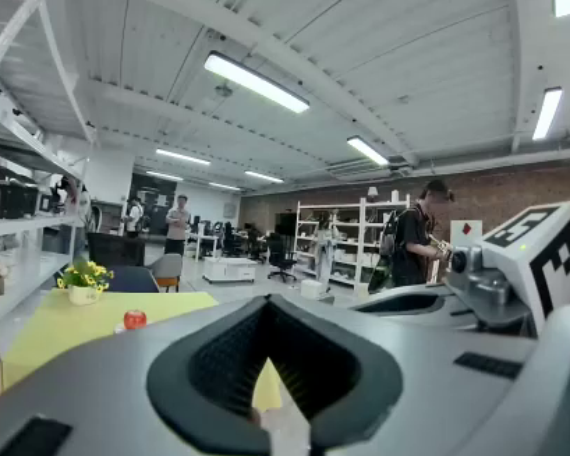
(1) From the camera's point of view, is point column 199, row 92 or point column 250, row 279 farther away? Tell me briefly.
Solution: It's point column 250, row 279.
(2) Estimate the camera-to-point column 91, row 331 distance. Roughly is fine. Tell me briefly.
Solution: It's roughly 2 feet from the lens.
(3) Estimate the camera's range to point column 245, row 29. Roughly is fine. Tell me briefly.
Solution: About 4 feet.
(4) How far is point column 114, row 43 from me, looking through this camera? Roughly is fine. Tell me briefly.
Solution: I'd estimate 4 feet.
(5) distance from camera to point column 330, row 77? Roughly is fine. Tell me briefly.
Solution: Estimated at 7 feet.
